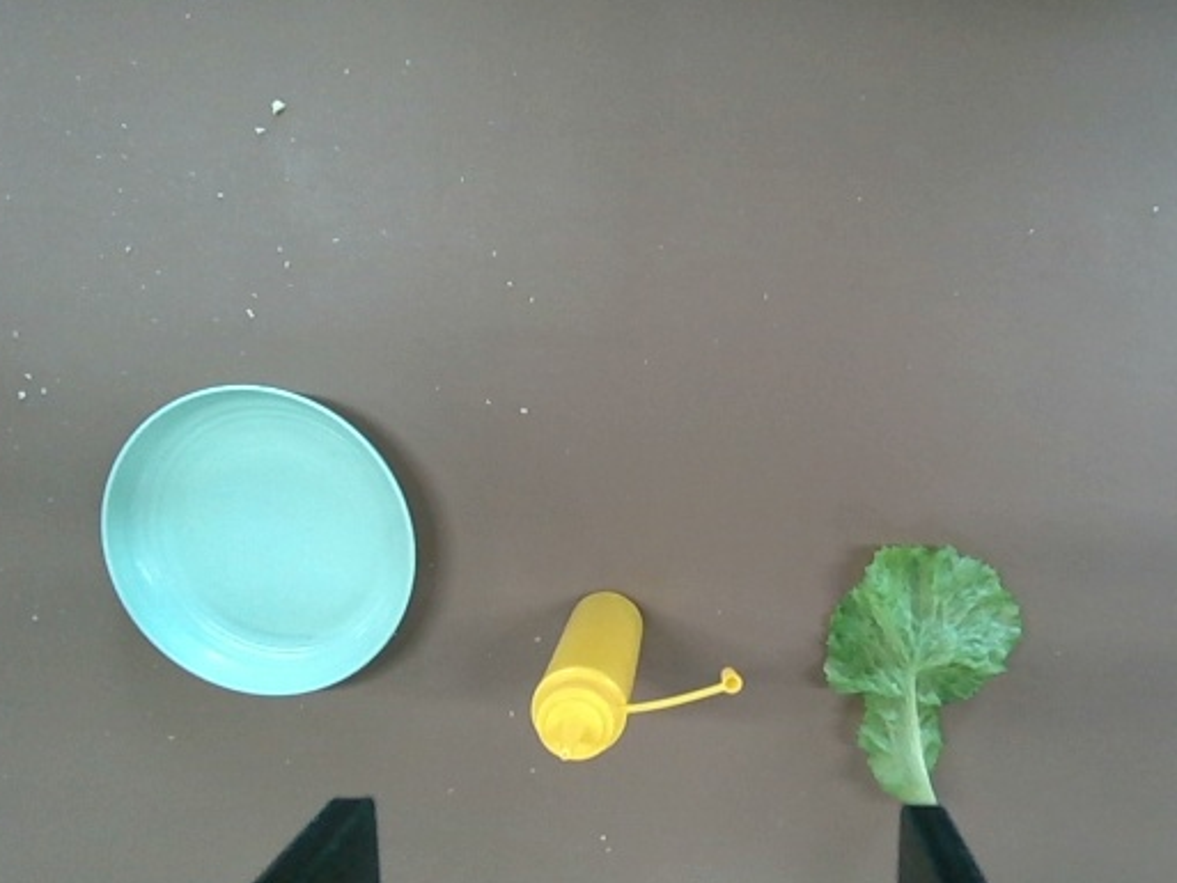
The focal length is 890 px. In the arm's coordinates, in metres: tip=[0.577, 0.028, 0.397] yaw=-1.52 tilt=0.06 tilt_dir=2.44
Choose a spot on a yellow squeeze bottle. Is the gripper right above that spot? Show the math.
Yellow squeeze bottle: pixel (579, 702)
Spot straight below the gripper: (708, 494)
Gap right in the picture ≈ -0.058 m
Gap up in the picture ≈ -0.077 m
Picture right, in the arm's axes = (cos(yaw), sin(yaw)) = (cos(-1.52), sin(-1.52)) = (0.051, -0.999)
Picture up, in the arm's axes = (-sin(yaw), cos(yaw)) = (0.999, 0.051)
Move = gap right · picture right + gap up · picture up = -0.058 · (0.051, -0.999) + (-0.077) · (0.999, 0.051) = (-0.080, 0.054) m
Goal = tip + move = (0.577, 0.028) + (-0.080, 0.054) = (0.497, 0.082) m
Distance to move = √((-0.080)² + 0.054²) = 0.097 m
Lined up (within 0.02 m)? 0.097 ≥ 0.02, so no
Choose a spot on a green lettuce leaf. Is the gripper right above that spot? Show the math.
Green lettuce leaf: pixel (925, 629)
Spot straight below the gripper: (708, 494)
Gap right in the picture ≈ 0.135 m
Gap up in the picture ≈ -0.084 m
Picture right, in the arm's axes = (cos(yaw), sin(yaw)) = (cos(-1.52), sin(-1.52)) = (0.051, -0.999)
Picture up, in the arm's axes = (-sin(yaw), cos(yaw)) = (0.999, 0.051)
Move = gap right · picture right + gap up · picture up = 0.135 · (0.051, -0.999) + (-0.084) · (0.999, 0.051) = (-0.077, -0.139) m
Goal = tip + move = (0.577, 0.028) + (-0.077, -0.139) = (0.500, -0.111) m
Distance to move = √((-0.077)² + (-0.139)²) = 0.159 m
Lined up (within 0.02 m)? 0.159 ≥ 0.02, so no
